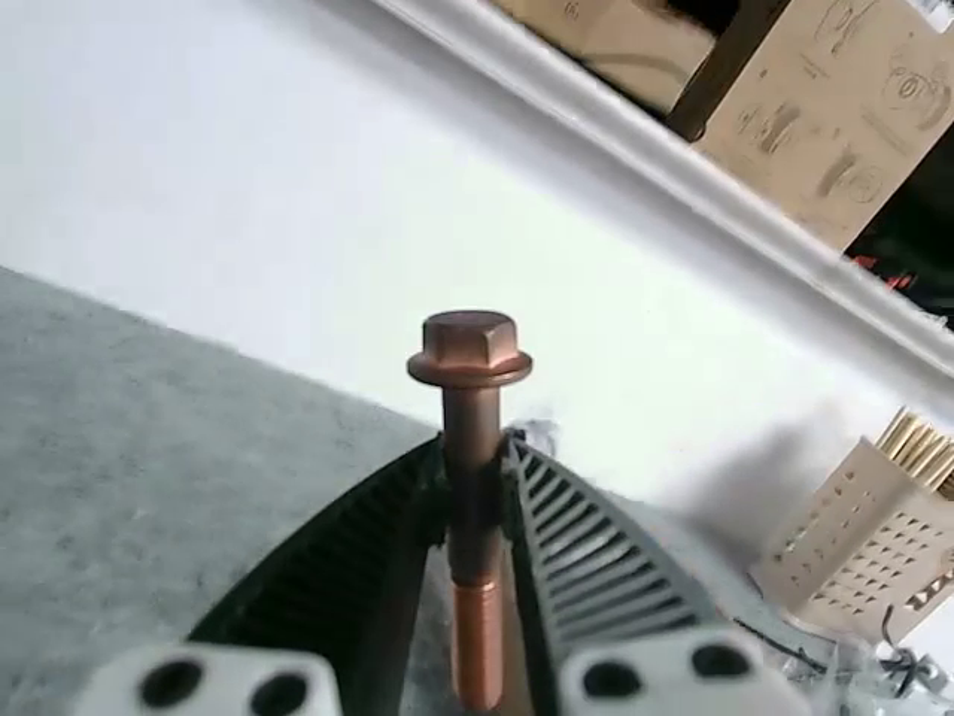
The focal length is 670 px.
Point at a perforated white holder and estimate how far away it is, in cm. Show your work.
Position in the image: (872, 545)
Edges: (814, 627), (921, 482)
Size in pixels = sqrt((921 - 814)**2 + (627 - 482)**2) = 180 px
Physical size ~ 15.0 cm
Distance from the camera = focal length * physical size / size in pixels = 670 * 15.0 / 180 = 55.8 cm
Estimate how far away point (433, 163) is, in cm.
43.0
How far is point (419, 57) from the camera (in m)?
0.400
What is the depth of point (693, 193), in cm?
46.6
